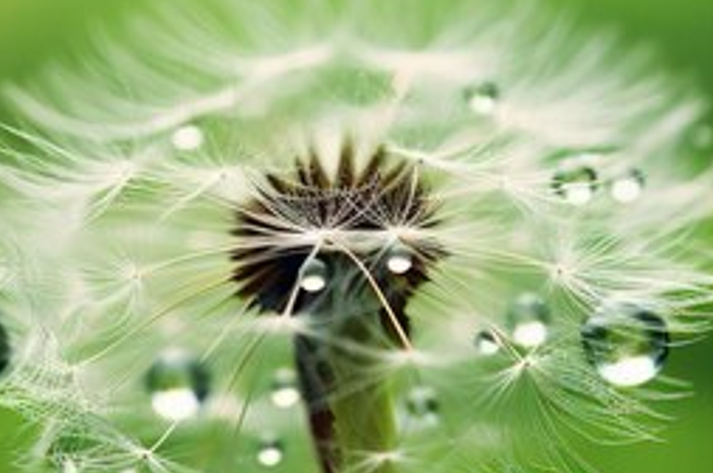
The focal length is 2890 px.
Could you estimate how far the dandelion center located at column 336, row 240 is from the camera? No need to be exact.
17 centimetres
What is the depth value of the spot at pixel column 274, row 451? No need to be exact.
18 centimetres
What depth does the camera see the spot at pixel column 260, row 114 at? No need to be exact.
19 centimetres
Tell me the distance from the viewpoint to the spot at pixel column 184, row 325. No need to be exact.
18 centimetres
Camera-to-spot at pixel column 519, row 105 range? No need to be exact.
20 centimetres
